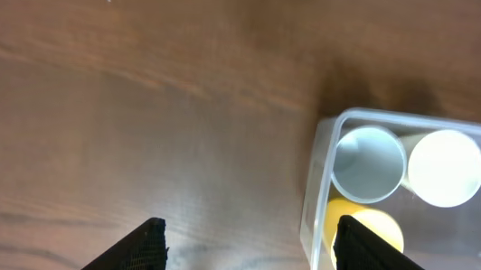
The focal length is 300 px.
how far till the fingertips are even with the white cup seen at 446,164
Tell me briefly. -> Around 18.2 cm to go.
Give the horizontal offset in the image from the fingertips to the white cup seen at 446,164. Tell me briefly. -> About 20.8 cm to the right, I think.
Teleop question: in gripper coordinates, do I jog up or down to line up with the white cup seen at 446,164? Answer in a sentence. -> Move down.
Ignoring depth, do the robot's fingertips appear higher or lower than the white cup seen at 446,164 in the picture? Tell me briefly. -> The robot's fingertips are lower in the picture.
